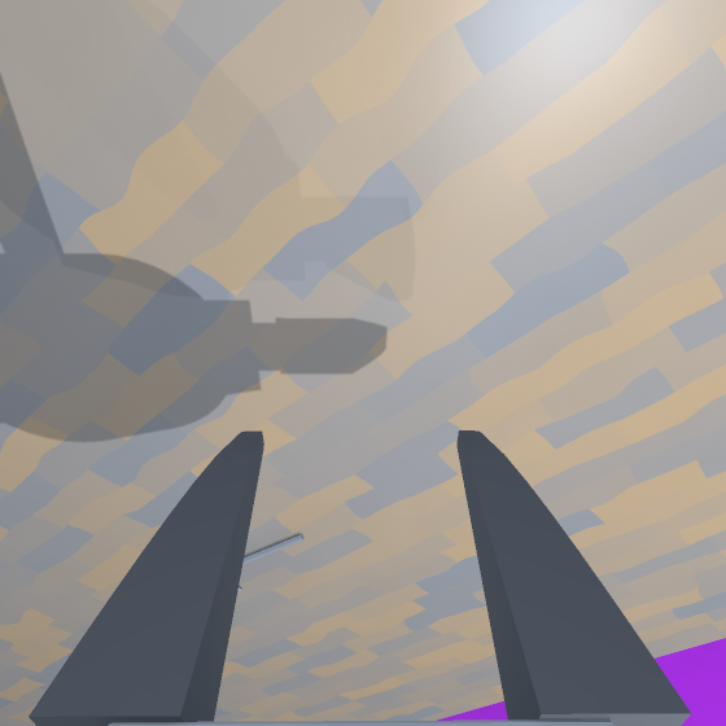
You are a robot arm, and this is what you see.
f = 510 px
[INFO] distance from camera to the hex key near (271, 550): 30.8 cm
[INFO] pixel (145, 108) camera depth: 16.2 cm
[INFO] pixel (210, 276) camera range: 19.9 cm
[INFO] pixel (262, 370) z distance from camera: 22.7 cm
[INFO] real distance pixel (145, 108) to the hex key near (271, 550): 24.5 cm
